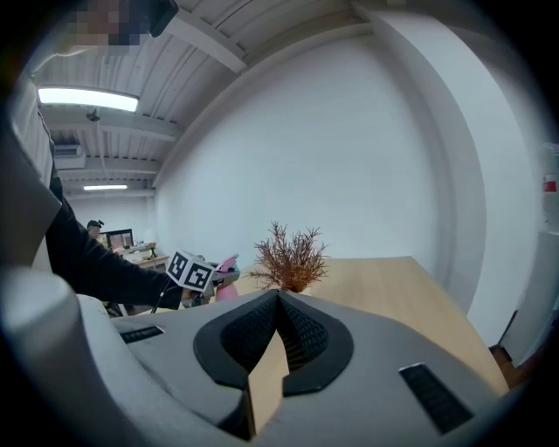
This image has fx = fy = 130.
depth of point (362, 326)
=> 55 millimetres
depth of point (214, 220)
=> 1415 millimetres
depth of point (176, 224)
=> 1980 millimetres
depth of point (345, 326)
=> 57 millimetres
depth of point (314, 121)
=> 795 millimetres
